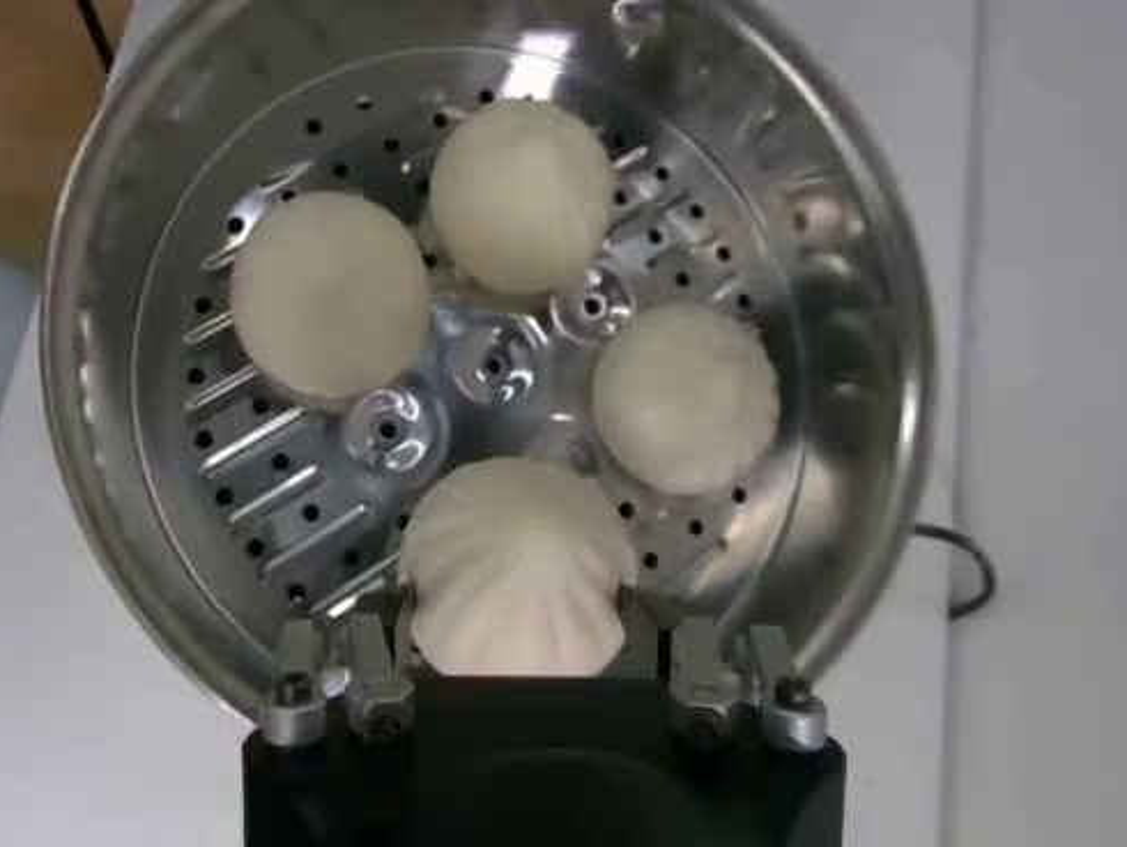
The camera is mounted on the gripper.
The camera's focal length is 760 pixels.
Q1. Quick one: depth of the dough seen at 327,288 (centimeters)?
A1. 26.9

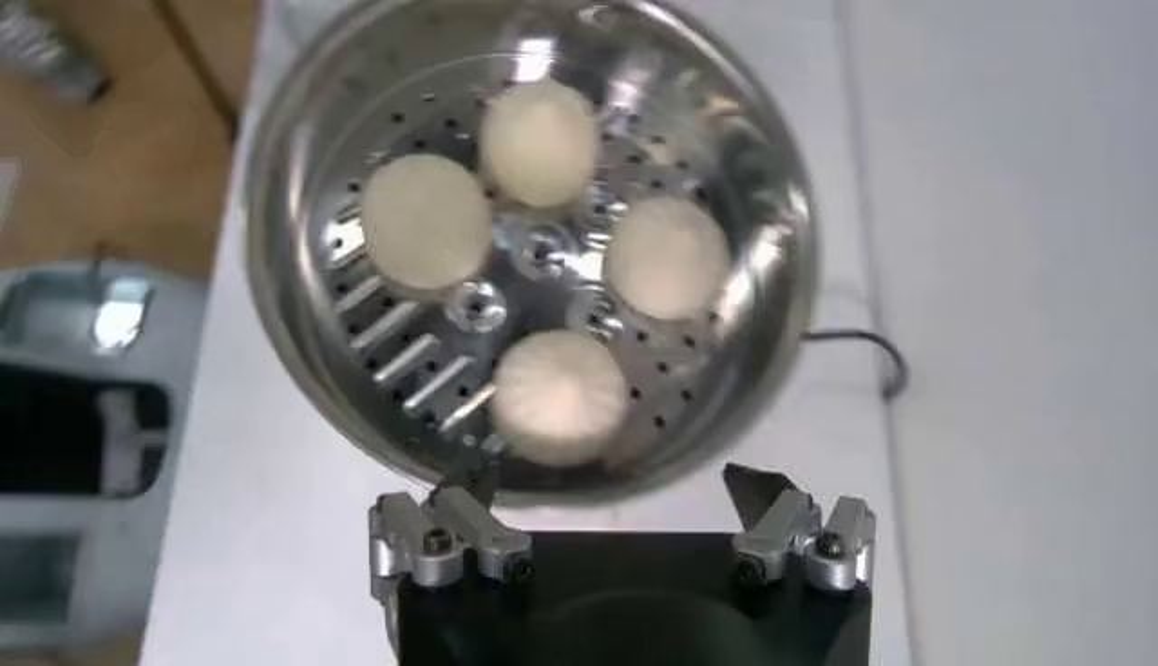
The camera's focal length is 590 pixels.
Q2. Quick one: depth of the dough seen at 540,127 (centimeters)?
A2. 34.3

